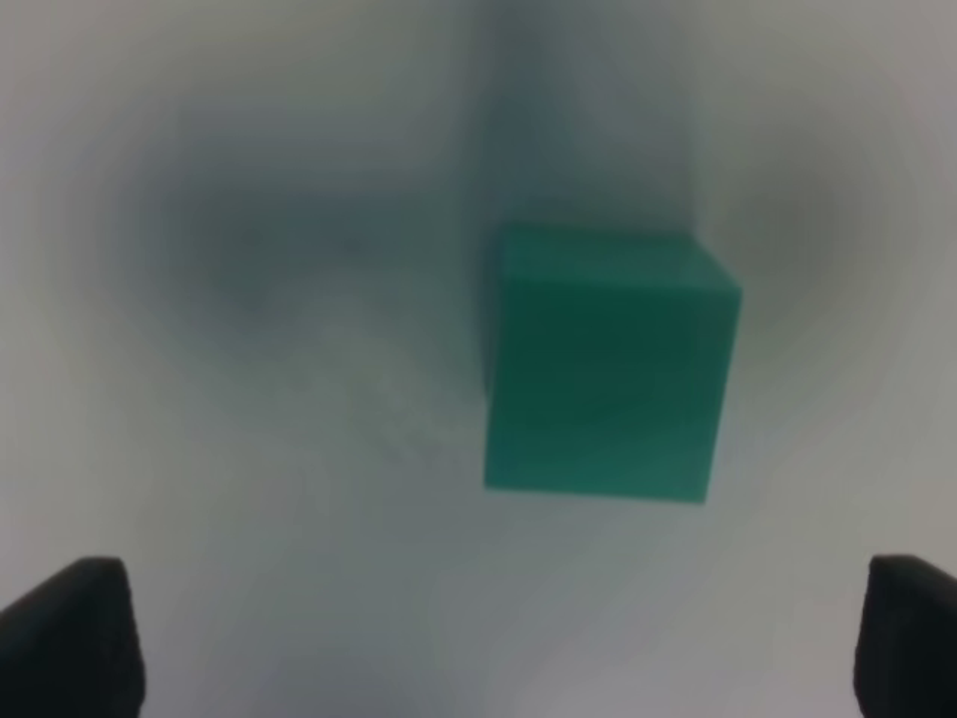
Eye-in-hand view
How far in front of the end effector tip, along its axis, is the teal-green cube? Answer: 0.037 m.
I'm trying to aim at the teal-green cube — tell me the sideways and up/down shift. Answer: Right 0.018 m, up 0.023 m.
